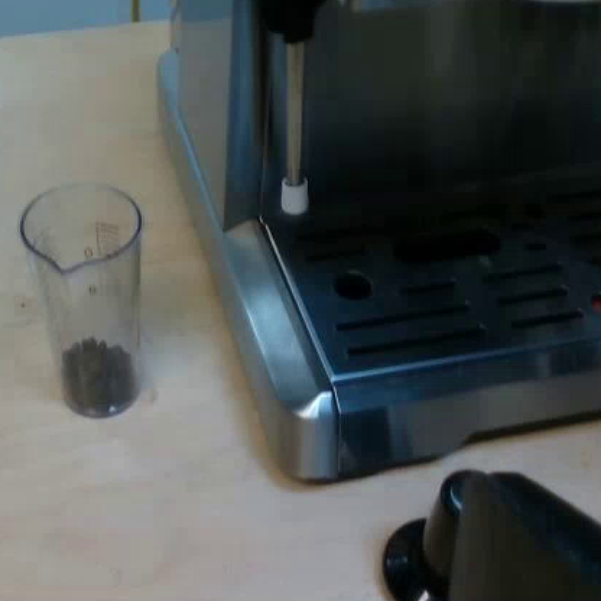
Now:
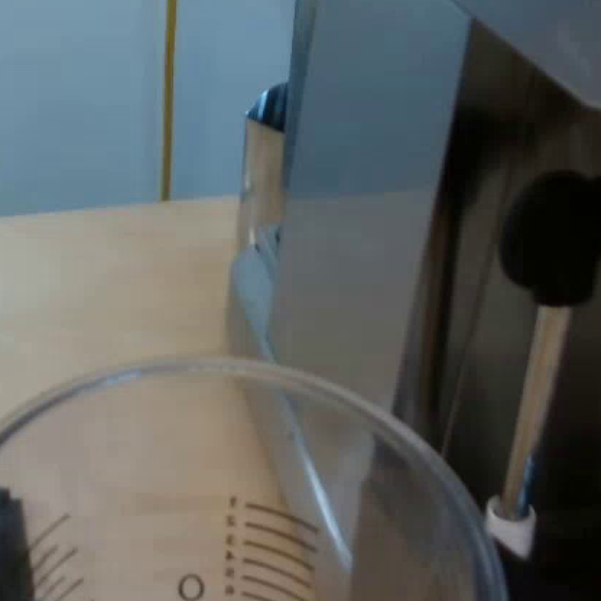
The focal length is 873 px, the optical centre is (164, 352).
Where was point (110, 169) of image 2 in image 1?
[85, 10]
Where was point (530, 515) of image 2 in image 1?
[304, 182]
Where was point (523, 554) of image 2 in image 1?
[302, 208]
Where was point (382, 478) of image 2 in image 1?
on the gripper
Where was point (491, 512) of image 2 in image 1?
[284, 184]
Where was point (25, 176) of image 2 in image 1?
[9, 18]
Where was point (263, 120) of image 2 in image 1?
out of view
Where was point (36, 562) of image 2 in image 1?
moved
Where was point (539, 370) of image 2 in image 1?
[294, 87]
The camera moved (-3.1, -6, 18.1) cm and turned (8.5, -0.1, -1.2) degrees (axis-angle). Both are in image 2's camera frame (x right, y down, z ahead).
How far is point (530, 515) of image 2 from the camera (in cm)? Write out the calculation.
Same point in image 1: (304, 182)
Lens distortion: small
Corrected for the turn = (304, 182) rotated by (-8.5, 0.1, 1.2) degrees = (305, 316)
Disparity in x = 305 − 530 = -225 px
Pixels from centre = 305 − 164 = 141 px
Depth = (focal length × move right − pixels from centre × move ahead) ÷ disparity = (873 × (-3.1) − 141 × 18.1) ÷ (-225) = (-2706.3 − 2552.1) ÷ (-225) = -5258.4 ÷ (-225) = 23.4 cm
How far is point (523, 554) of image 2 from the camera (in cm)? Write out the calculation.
Same point in image 1: (302, 208)
Lens distortion: small
Corrected for the turn = (302, 208) rotated by (-8.5, 0.1, 1.2) degrees = (303, 342)
Disparity in x = 303 − 523 = -220 px
Pixels from centre = 303 − 164 = 139 px
Depth = (focal length × move right − pixels from centre × move ahead) ÷ disparity = (873 × (-3.1) − 139 × 18.1) ÷ (-220) = (-2706.3 − 2515.9) ÷ (-220) = -5222.2 ÷ (-220) = 23.7 cm
